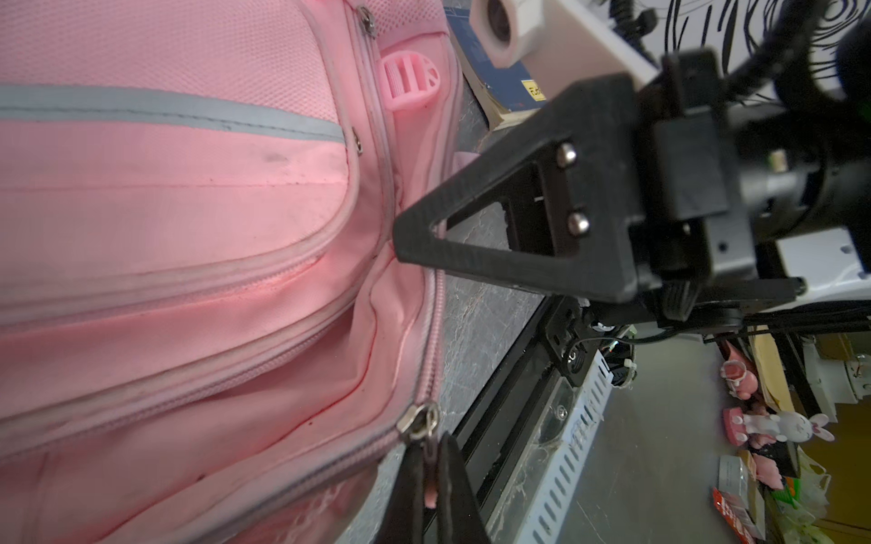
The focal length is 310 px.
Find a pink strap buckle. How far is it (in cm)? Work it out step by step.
Position in the image: (409, 78)
Endpoints: (379, 83), (438, 74)
Apparent size = sqrt((438 - 379)^2 + (83 - 74)^2) = 60 px
Physical size: about 3.4 cm
Distance from the camera = focal length * physical size / apparent size = 310 * 3.4 / 60 = 17.6 cm
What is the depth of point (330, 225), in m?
0.133
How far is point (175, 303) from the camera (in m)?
0.102
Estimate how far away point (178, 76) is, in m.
0.110
